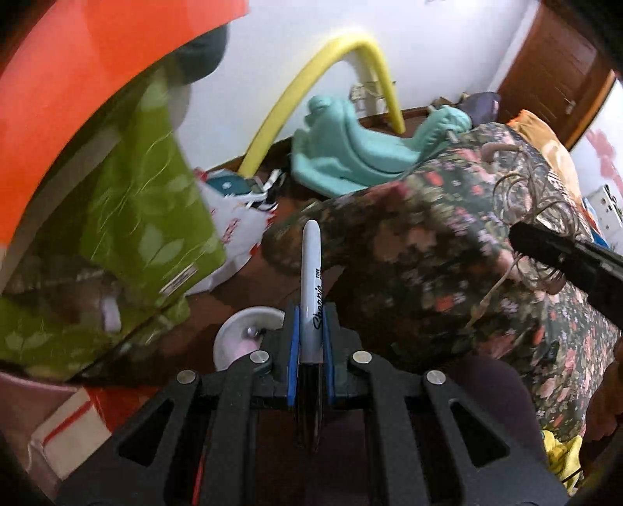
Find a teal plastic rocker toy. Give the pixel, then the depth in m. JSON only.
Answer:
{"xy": [350, 152], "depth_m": 0.699}

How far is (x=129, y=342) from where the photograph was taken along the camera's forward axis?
466mm

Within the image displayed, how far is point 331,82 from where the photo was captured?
0.736m

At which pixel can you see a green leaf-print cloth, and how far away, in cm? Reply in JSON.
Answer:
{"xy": [148, 202], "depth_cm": 17.1}

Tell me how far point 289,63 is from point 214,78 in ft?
0.799

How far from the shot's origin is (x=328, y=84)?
0.738 metres

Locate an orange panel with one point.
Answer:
(78, 97)

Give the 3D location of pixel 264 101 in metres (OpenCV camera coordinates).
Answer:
(-0.152, -0.484, 0.654)

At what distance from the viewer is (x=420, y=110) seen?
130.2 cm

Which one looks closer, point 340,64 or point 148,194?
point 148,194

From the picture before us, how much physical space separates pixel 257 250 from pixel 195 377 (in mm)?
670

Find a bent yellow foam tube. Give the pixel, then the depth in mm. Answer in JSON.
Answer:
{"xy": [311, 70], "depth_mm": 607}

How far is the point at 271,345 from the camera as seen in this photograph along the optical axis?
8.9 centimetres

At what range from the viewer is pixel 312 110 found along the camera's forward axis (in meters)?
0.614

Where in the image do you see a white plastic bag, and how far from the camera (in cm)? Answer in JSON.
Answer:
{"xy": [233, 230], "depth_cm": 56.1}

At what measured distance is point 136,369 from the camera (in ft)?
1.619

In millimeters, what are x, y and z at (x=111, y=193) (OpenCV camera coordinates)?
(-155, -44, 132)

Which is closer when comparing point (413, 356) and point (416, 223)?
point (416, 223)

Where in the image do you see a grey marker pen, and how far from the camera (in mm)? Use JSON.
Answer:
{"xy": [311, 280], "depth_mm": 125}

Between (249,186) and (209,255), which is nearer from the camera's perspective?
(209,255)

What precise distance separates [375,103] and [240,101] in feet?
2.388

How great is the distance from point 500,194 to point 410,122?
122.9cm

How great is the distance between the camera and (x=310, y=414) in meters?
0.088
